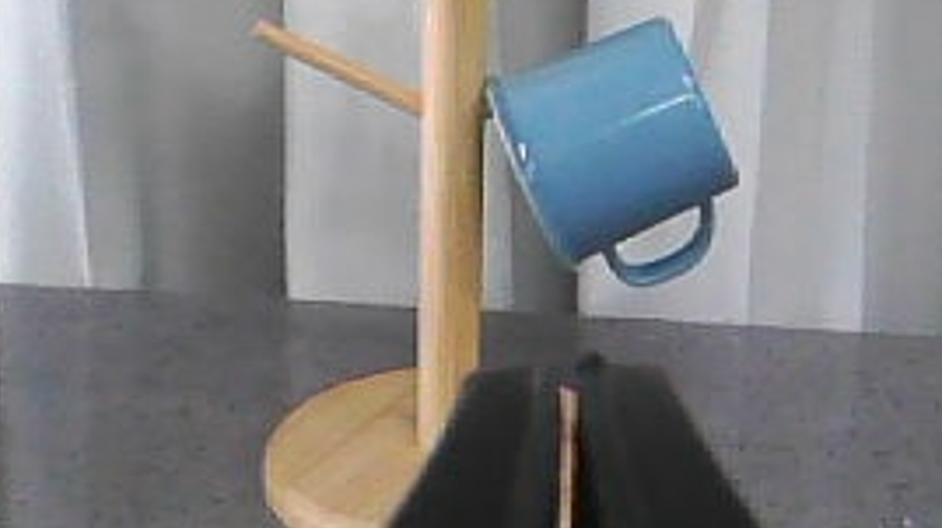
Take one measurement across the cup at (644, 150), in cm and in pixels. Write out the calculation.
Actual size ≈ 6.6 cm
Edge pixels: (530, 200), (713, 121)
Apparent size = √((713 - 530)² + (200 - 121)²) = 199 px
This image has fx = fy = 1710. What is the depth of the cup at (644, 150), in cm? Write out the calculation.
Distance from the camera = focal length · actual size / apparent size = 1710 · 6.6 / 199 = 56.7 cm
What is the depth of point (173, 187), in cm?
79.3
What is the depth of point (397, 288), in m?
0.768
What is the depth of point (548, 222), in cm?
56.5
